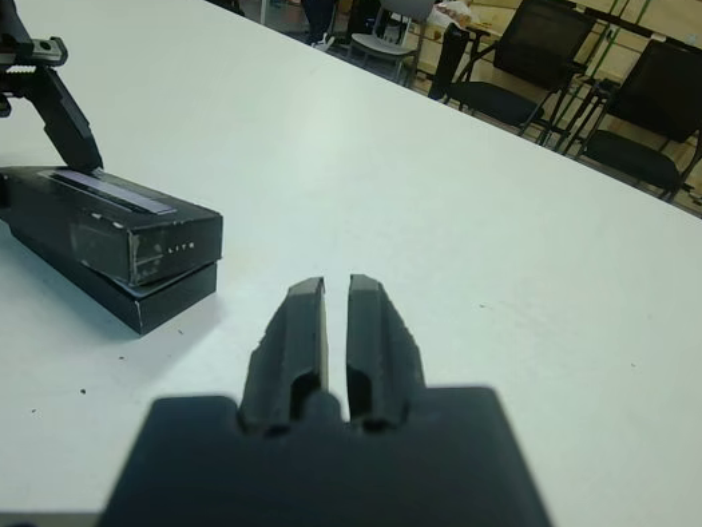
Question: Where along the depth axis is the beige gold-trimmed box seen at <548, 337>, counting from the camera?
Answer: Not found.

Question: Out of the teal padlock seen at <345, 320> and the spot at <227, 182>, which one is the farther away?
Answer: No teal padlock in this image.

